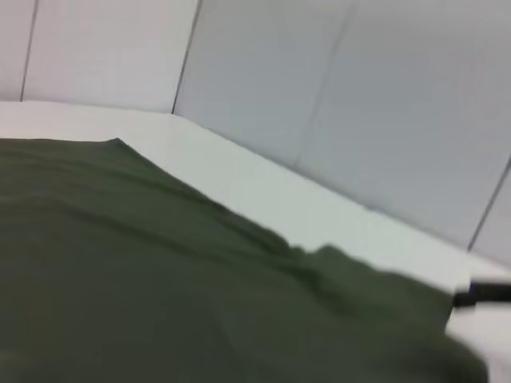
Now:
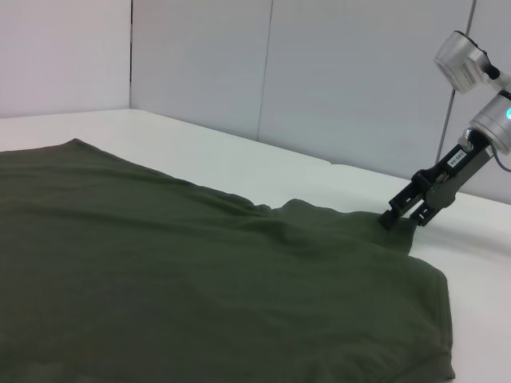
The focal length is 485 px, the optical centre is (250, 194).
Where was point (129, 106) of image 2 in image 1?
[172, 111]
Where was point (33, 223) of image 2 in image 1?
[65, 224]
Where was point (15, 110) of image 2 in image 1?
[61, 97]
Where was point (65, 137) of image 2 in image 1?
[105, 135]
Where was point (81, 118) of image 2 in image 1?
[123, 116]
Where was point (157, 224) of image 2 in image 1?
[189, 249]
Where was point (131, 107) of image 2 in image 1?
[173, 112]
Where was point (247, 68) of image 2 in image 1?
[299, 97]
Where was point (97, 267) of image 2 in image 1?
[124, 289]
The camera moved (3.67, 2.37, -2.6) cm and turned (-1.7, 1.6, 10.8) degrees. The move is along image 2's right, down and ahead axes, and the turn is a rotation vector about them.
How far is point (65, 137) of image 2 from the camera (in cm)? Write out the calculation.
In image 1: (105, 135)
Lens distortion: small
Corrected for the turn = (105, 135) rotated by (1.7, -1.6, -10.8) degrees = (80, 150)
Disparity in x = 80 - 65 = 15 px
Pixels from centre = 80 - 250 = -170 px
Depth = (focal length · move right - pixels from centre · move ahead) / disparity = (485 · 3.67 - (-170) · (-2.6)) / 15 = (1779.95 - 442) / 15 = 1337.95 / 15 = 89.2 cm
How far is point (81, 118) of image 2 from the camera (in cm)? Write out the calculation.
In image 1: (123, 116)
Lens distortion: small
Corrected for the turn = (123, 116) rotated by (1.7, -1.6, -10.8) degrees = (94, 127)
Disparity in x = 94 - 81 = 13 px
Pixels from centre = 94 - 250 = -156 px
Depth = (focal length · move right - pixels from centre · move ahead) / disparity = (485 · 3.67 - (-156) · (-2.6)) / 13 = (1779.95 - 405.6) / 13 = 1374.35 / 13 = 105.7 cm
